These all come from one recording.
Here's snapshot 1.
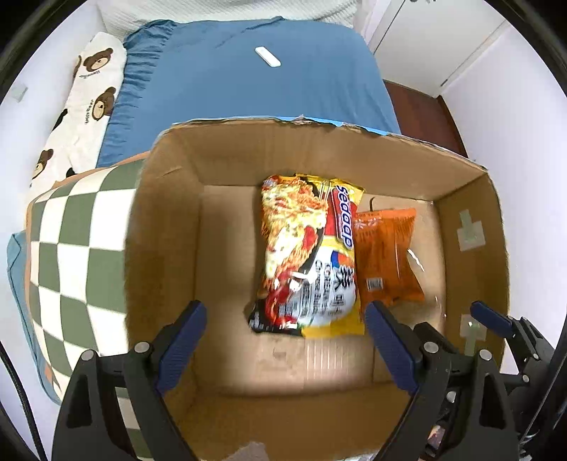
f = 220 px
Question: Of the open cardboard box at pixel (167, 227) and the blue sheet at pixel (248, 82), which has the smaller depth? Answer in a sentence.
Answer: The open cardboard box is in front.

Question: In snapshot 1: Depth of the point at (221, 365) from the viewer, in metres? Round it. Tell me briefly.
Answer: Maybe 0.19 meters.

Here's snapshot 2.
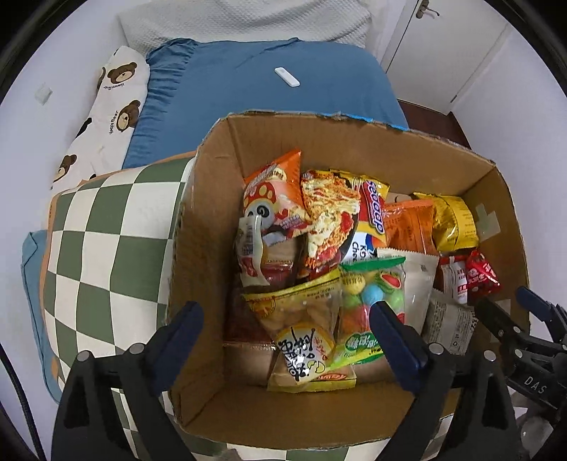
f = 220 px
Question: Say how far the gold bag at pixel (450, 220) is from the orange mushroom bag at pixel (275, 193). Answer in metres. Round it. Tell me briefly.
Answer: Around 0.20 meters.

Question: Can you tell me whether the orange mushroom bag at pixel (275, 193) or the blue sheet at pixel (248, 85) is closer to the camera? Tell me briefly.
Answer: Should be the orange mushroom bag.

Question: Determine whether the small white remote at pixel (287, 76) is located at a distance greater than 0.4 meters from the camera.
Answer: yep

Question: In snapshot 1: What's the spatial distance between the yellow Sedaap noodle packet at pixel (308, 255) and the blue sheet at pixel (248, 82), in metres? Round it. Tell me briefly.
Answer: ~0.73 meters

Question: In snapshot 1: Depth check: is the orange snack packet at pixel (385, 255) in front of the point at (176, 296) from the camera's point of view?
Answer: nope

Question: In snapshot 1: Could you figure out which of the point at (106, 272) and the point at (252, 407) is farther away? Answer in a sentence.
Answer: The farther one is the point at (106, 272).

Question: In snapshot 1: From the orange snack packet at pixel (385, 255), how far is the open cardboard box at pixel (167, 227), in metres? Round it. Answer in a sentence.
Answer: I get 0.20 meters.

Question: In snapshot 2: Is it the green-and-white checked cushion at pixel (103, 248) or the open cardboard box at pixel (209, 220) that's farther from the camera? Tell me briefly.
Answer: The green-and-white checked cushion, I'd say.

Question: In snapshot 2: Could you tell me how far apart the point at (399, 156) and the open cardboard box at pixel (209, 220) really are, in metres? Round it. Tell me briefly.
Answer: Around 0.19 meters.

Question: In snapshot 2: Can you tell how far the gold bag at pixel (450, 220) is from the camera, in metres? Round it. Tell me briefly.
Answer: Looks like 0.20 meters.

